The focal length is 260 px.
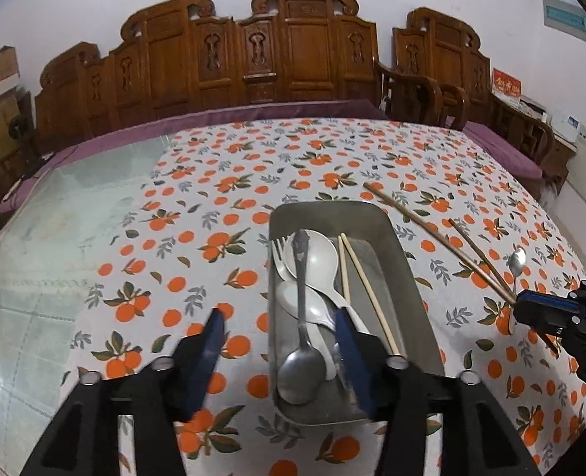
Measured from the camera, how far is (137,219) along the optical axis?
13.42 inches

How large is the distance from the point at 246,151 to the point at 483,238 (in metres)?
0.447

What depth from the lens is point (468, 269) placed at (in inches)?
10.65

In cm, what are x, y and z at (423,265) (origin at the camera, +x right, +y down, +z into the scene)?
(15.4, 3.1, 27.6)

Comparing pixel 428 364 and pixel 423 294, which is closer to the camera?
pixel 428 364

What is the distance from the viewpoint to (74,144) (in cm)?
108.0

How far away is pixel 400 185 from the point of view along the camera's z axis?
39.8 centimetres

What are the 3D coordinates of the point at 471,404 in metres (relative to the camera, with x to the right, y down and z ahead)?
(0.055, 0.049, 0.051)

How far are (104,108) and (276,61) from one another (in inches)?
38.38

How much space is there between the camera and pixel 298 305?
0.739 ft

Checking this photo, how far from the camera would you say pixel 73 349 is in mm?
187

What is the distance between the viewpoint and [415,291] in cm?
19.3

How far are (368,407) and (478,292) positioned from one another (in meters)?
0.268

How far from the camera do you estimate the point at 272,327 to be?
182 mm

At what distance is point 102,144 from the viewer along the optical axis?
953mm

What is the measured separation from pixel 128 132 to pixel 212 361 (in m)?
1.332

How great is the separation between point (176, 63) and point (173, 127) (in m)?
0.399

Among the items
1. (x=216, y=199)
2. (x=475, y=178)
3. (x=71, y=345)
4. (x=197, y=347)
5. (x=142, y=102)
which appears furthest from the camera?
(x=142, y=102)

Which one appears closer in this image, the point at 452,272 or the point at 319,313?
the point at 319,313

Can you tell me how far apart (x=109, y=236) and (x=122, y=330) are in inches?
6.93

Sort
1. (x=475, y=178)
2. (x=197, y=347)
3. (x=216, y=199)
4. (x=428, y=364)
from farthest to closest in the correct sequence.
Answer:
(x=475, y=178) > (x=216, y=199) > (x=428, y=364) > (x=197, y=347)

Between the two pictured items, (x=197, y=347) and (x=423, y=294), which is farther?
(x=423, y=294)

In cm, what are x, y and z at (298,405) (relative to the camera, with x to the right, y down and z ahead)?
(0.6, 13.2, 17.3)
